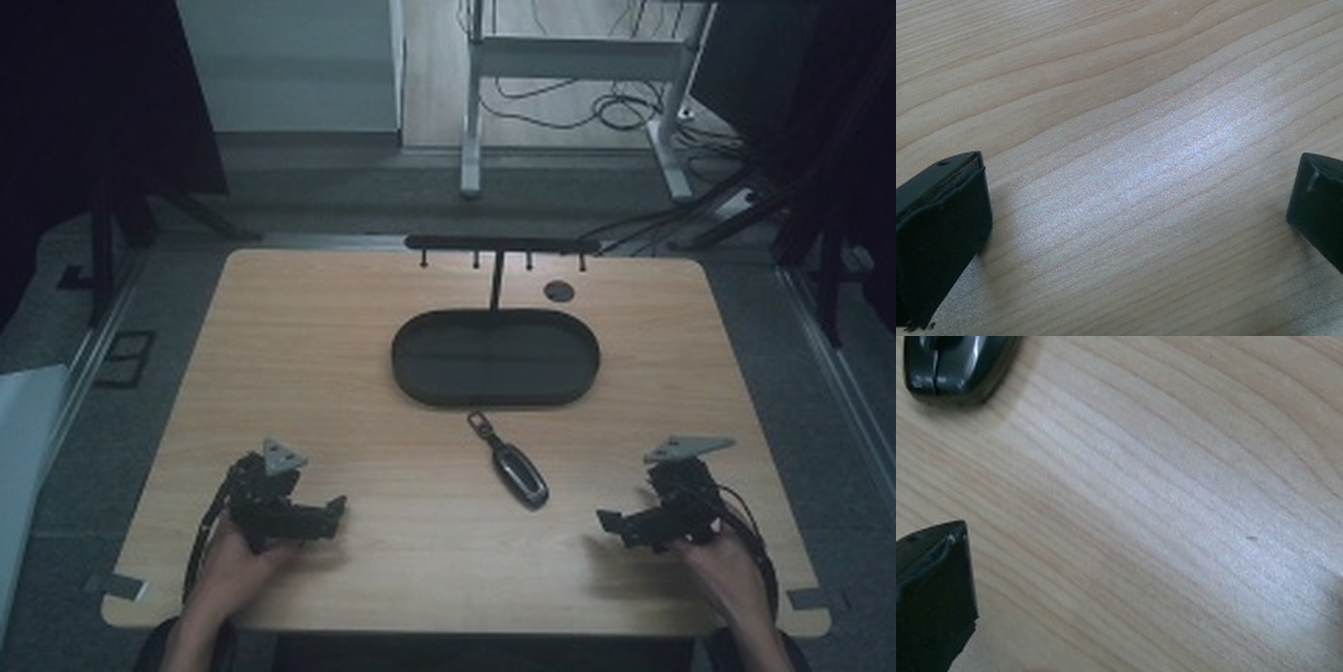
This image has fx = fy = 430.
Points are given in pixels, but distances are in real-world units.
Find the distance between pixel (1105, 462) and pixel (1288, 581). A rough figure will do.
65 millimeters.
Which sits in front relative to the camera, pixel (1105, 462) or pixel (1187, 665)?
Pixel (1187, 665).
how far away is pixel (1288, 581) from the camera in this shot
A rough figure will do.
115 millimeters.
Tell me: pixel (1091, 655) or pixel (1171, 422), which is nearer the camera?
Pixel (1091, 655).
